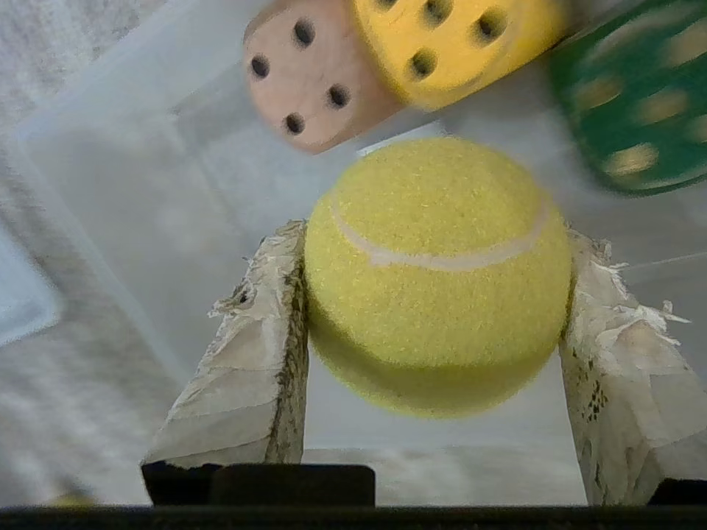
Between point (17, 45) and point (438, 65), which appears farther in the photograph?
point (17, 45)

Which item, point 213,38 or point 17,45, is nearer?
point 213,38

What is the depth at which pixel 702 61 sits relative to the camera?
0.402ft

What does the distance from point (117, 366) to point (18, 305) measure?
4.91 inches

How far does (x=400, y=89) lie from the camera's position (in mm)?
169

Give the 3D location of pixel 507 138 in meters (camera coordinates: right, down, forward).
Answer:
(0.069, -0.056, 0.208)

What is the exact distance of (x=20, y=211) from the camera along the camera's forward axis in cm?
41.1

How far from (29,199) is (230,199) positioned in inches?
8.13

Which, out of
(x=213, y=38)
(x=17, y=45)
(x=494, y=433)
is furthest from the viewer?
(x=17, y=45)

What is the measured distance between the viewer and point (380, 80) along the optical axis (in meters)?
0.170

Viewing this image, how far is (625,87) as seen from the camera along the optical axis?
0.435 feet

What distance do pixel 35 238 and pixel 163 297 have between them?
13.6 centimetres

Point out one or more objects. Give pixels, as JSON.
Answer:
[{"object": "fuzzy yellow-green tennis ball", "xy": [437, 277]}]

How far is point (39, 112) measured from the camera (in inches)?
13.54

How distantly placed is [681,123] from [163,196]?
295 millimetres

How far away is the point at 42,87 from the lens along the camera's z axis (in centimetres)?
33.1

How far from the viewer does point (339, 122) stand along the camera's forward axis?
183mm

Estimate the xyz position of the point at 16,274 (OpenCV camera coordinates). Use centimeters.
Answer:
(-31.0, 0.9, 46.2)
